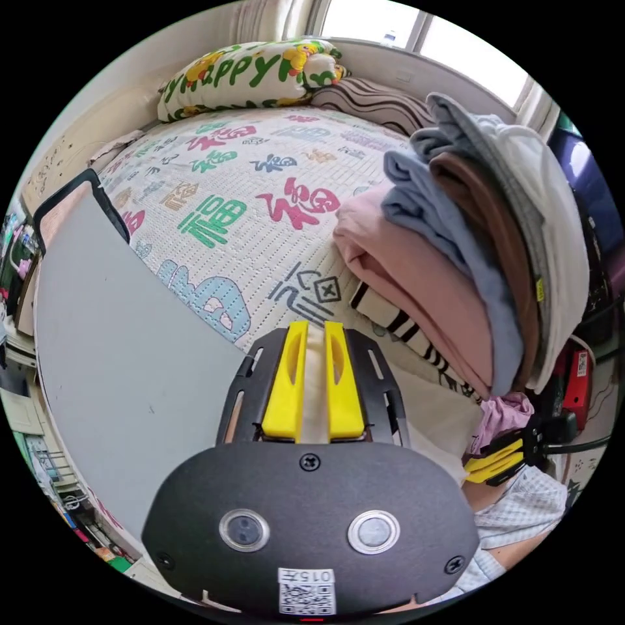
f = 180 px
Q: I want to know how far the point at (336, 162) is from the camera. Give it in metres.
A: 0.316
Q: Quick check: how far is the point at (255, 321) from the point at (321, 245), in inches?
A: 5.3
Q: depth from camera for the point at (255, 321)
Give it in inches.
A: 7.6
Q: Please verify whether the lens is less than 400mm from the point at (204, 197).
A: yes
